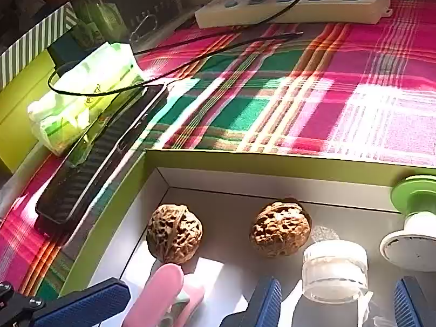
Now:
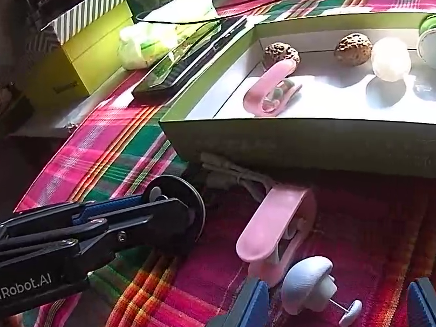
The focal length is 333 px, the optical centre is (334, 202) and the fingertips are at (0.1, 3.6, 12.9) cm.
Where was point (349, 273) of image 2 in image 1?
out of view
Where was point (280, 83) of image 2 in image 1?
[168, 309]
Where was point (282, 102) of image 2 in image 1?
out of view
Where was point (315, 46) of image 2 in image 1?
[234, 188]
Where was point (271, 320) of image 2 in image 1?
out of view
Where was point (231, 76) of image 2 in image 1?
[117, 247]
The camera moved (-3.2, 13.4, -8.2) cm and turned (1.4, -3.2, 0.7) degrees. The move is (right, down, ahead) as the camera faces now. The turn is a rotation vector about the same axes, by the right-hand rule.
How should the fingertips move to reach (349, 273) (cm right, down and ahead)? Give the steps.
Same point in image 1: out of view, so can't triangulate
Depth ≈ 14.2 cm
Right of the camera = (x - centre x) × depth / focal length = (349 - 334) × 14.2 / 333 = 0.6 cm
Down from the camera = (y - centre y) × depth / focal length = (273 - 202) × 14.2 / 333 = 3.0 cm
From the fingertips = (right, down, depth) - fingertips = (0.6, 3.0, 14.2) - (0.1, 3.6, 12.9) = (0.5, -0.6, 1.3) cm
Would closing now pinch that exact spot? maybe
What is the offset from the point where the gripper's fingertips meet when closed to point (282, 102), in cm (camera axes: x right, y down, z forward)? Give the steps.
Same point in image 1: out of view, so can't triangulate
Depth ≈ 22.1 cm
Right of the camera ≈ -3.6 cm
Down from the camera ≈ -6.9 cm
From the fingertips = (right, down, depth) - fingertips = (-3.6, -6.9, 22.1) - (0.1, 3.6, 12.9) = (-3.7, -10.5, 9.2) cm
Would closing now pinch that exact spot? no
